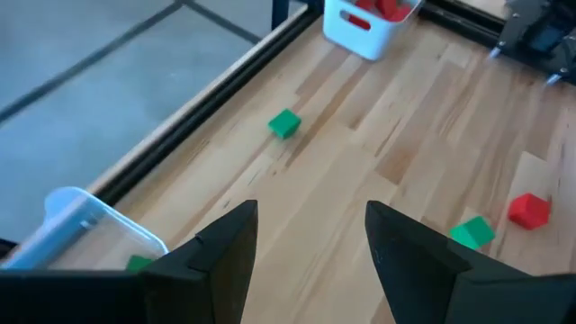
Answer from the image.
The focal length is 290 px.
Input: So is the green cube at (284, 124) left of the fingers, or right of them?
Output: Left, no doubt.
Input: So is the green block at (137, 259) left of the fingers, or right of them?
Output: Left, no doubt.
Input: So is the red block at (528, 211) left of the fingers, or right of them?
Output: Right, no doubt.
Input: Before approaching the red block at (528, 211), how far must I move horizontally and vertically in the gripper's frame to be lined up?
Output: The in-plane displacement from the gripper axis to the red block at (528, 211) amounts to 286 mm to the right and 122 mm down.
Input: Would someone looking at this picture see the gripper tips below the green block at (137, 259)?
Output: No.
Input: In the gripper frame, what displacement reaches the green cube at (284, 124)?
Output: Move 18 mm to the left, 31 mm down and 307 mm forward.
